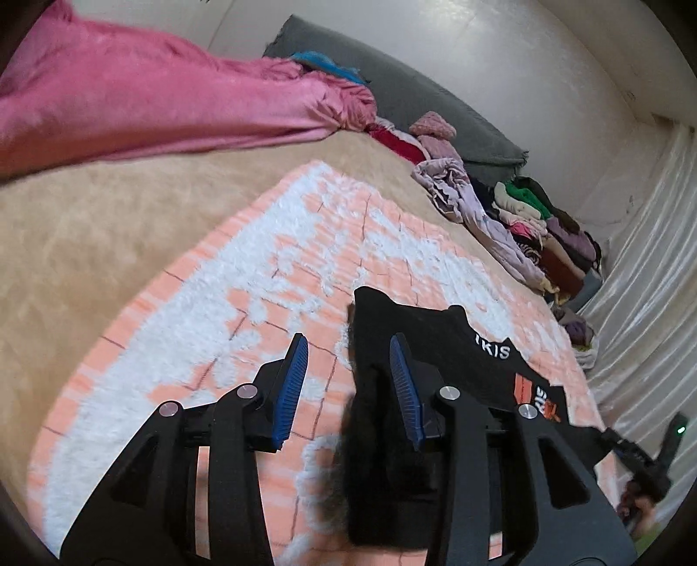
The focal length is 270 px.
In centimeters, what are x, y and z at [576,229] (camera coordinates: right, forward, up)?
(173.8, 146.1, 36.2)

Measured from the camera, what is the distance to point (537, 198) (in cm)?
145.1

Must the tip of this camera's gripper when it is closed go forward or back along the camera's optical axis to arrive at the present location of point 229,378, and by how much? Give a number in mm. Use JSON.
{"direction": "forward", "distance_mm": 20}

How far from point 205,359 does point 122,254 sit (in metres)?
0.12

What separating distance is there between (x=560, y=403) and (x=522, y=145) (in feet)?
7.19

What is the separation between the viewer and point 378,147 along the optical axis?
4.067ft

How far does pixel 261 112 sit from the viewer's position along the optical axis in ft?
1.46

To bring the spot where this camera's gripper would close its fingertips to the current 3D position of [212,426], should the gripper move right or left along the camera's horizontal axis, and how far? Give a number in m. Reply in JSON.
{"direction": "left", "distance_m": 0.036}

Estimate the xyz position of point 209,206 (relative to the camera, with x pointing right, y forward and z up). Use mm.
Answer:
(-155, 263, 79)

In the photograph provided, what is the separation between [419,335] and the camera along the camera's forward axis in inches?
9.36

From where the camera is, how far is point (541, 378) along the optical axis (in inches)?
13.36

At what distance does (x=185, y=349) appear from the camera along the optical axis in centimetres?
14.7

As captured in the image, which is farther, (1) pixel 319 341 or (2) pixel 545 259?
(2) pixel 545 259

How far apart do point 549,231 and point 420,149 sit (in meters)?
1.07

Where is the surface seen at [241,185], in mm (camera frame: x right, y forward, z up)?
(-147, 332, 125)

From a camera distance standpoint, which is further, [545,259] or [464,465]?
[545,259]

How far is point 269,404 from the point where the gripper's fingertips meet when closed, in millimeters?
65

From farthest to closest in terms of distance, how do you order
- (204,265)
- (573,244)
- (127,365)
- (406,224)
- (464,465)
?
1. (573,244)
2. (406,224)
3. (204,265)
4. (127,365)
5. (464,465)

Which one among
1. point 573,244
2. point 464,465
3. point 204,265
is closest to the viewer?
point 464,465

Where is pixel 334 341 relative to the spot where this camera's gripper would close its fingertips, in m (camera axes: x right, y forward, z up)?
(-0.011, 0.088, -0.019)

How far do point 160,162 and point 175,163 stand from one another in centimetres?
2.4

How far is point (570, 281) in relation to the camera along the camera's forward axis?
4.752 ft

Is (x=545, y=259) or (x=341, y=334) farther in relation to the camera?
(x=545, y=259)

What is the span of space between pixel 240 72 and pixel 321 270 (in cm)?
97.0

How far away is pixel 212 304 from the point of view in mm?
183

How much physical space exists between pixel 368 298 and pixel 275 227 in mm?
139

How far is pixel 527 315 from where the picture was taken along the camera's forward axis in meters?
0.58
